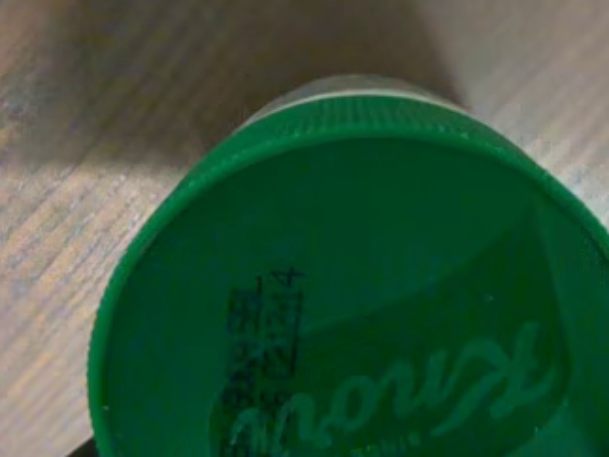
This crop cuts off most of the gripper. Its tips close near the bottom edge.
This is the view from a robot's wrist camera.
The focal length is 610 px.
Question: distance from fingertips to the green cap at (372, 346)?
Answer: 2.8 cm

